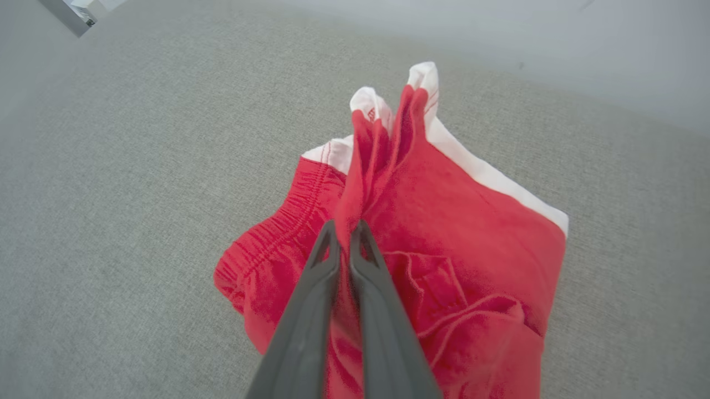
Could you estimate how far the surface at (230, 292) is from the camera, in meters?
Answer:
0.149 m from the camera.
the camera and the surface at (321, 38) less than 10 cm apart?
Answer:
No
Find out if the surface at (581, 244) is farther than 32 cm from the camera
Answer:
No
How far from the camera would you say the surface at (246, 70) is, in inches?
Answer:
That's 10.1 in.
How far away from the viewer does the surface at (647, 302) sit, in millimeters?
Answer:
The surface at (647, 302) sits about 157 mm away.
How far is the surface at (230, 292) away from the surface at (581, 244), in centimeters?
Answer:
21.7 cm or so.
